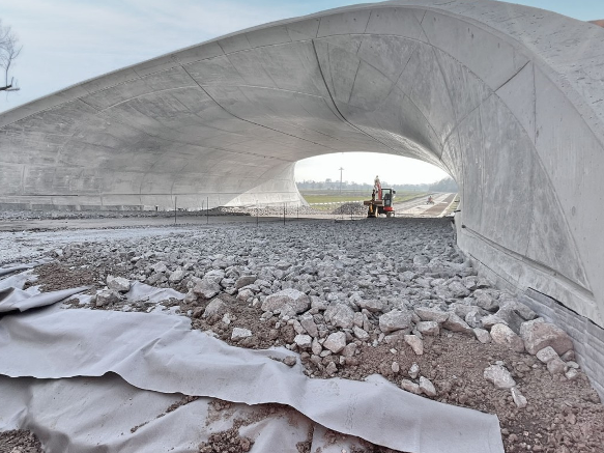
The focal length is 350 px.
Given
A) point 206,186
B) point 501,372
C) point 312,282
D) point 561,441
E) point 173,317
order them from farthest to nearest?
point 206,186, point 312,282, point 173,317, point 501,372, point 561,441

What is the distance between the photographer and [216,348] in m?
2.35

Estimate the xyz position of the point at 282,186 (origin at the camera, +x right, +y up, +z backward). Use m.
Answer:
(-1.56, 3.05, -25.69)

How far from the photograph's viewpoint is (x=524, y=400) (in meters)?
1.99

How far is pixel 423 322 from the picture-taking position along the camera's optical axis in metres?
2.59

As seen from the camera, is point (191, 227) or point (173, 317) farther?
point (191, 227)

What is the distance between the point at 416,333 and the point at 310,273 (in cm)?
144

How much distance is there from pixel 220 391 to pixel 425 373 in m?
1.17

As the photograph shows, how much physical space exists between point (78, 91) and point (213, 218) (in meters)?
6.61

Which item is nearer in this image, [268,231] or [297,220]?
[268,231]

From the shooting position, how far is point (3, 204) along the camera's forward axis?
1169cm

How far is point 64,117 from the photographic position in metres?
11.5

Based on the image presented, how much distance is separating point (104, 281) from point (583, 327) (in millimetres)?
3977

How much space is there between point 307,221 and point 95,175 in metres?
8.79

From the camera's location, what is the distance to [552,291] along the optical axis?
257 cm

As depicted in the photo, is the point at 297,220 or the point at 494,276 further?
the point at 297,220

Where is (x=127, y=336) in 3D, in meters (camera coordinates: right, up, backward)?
(-1.27, -0.78, -2.52)

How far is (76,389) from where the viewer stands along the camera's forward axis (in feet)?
7.25

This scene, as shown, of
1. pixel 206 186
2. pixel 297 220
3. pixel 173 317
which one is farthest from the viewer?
pixel 206 186

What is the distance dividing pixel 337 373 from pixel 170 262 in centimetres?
269

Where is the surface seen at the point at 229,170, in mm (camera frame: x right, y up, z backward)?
(-4198, 3232, -19583)

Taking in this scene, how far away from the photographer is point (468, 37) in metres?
3.94

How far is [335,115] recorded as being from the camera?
35.6 ft
